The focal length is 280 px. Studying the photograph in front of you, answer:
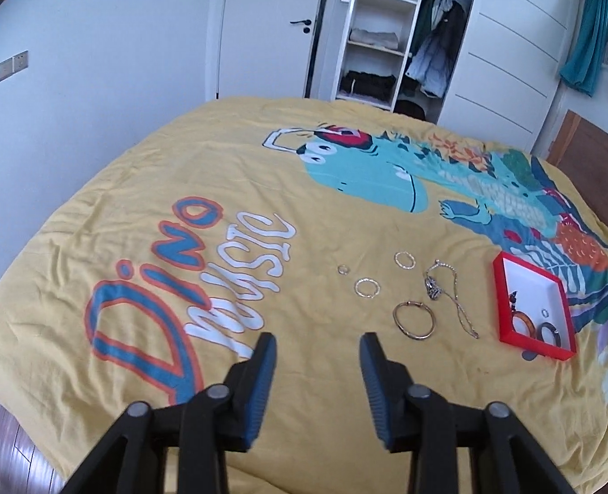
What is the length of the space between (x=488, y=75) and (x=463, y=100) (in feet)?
0.833

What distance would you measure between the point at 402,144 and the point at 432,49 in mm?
980

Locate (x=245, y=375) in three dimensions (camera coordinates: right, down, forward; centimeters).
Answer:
(-2.0, 4.3, 8.4)

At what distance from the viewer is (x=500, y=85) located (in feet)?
3.713

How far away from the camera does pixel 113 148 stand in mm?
1315

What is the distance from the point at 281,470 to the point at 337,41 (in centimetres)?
223.8

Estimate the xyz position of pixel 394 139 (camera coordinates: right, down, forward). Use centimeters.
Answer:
(31.7, -38.8, 89.0)

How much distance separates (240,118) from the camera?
0.918 m

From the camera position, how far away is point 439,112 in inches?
55.45

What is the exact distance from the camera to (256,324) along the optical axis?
34.3 centimetres

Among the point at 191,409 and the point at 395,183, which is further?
the point at 395,183

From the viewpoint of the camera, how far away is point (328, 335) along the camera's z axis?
0.350 metres

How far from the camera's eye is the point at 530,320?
1.277 ft

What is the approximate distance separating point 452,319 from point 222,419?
42.7 centimetres

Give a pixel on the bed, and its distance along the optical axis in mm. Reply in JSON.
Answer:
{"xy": [242, 289], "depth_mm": 380}

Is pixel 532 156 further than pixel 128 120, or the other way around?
pixel 128 120

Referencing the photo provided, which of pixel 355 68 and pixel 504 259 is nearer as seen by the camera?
pixel 504 259

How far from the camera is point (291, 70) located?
176.2cm
